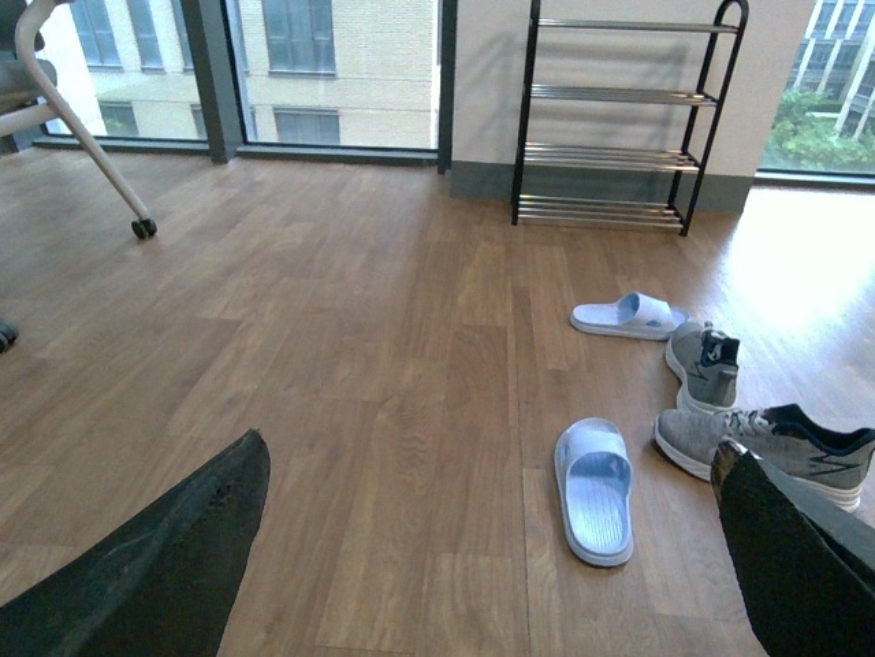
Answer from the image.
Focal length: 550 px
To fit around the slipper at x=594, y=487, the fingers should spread 97 millimeters.
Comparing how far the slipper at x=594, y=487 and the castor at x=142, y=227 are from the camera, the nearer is the slipper.
